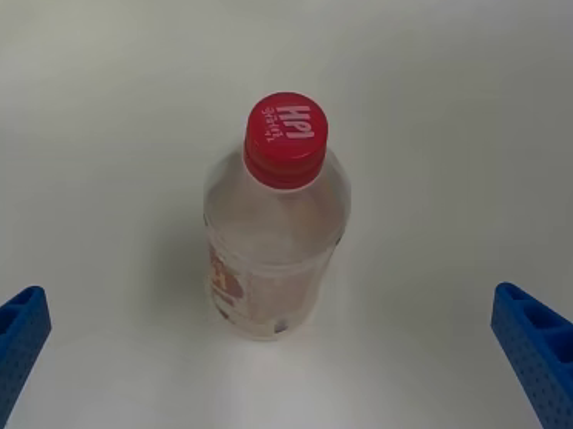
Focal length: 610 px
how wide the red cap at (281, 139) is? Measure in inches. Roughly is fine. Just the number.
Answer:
1
